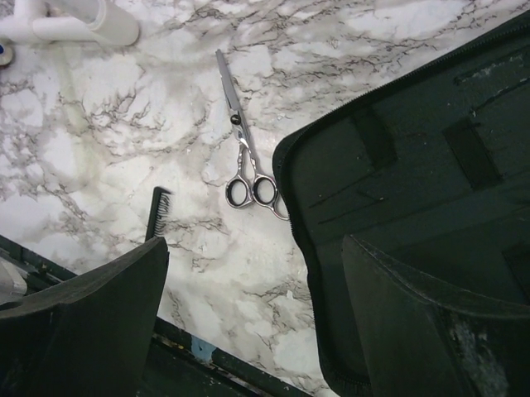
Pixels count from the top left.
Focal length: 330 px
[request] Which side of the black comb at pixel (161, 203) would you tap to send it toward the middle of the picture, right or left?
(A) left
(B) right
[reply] (A) left
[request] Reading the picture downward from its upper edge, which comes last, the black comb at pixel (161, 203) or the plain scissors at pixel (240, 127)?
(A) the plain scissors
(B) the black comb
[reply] (B) the black comb
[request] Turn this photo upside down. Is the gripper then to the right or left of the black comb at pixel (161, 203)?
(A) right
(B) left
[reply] (B) left
